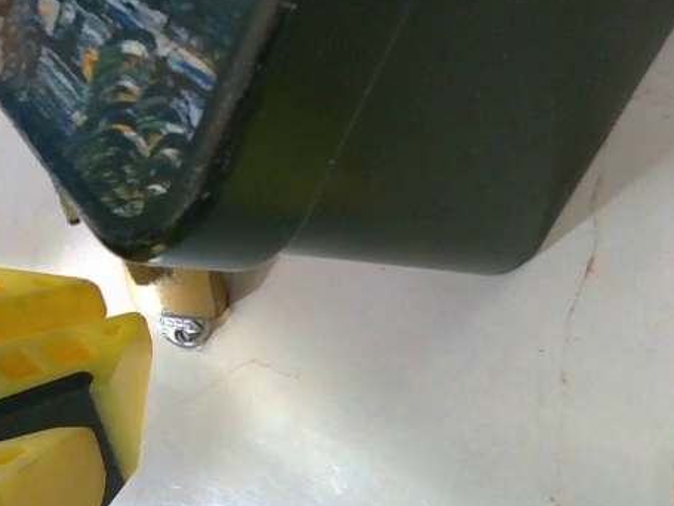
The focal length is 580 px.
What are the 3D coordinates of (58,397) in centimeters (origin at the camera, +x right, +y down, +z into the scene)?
(-5.7, 3.0, 12.4)

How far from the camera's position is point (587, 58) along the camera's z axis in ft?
0.300

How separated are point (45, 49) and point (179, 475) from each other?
154 mm

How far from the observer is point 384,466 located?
0.141 meters

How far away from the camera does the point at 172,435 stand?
7.87 inches

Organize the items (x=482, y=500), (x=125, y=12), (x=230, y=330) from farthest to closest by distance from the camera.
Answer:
(x=230, y=330) → (x=482, y=500) → (x=125, y=12)

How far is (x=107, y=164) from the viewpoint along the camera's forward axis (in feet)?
0.223

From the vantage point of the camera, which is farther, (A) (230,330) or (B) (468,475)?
(A) (230,330)

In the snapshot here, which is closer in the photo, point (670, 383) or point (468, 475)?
point (670, 383)

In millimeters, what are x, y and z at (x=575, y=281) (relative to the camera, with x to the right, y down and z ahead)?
(48, 6, 113)

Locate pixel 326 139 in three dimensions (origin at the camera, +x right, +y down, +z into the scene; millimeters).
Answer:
(-1, -12, 62)

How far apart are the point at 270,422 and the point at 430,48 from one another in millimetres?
126

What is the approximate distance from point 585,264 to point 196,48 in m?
0.086

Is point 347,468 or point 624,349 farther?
point 347,468

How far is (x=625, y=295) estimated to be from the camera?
106 mm

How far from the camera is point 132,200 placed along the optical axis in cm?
6.4

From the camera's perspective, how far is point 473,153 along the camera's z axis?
87mm

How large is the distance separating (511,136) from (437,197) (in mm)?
16

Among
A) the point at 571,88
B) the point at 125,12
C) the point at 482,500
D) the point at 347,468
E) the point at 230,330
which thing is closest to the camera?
the point at 125,12

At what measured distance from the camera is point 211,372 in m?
0.188

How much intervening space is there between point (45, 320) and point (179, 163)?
12.7 centimetres

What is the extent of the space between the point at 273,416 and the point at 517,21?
127 mm

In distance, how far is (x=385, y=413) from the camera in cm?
14.2
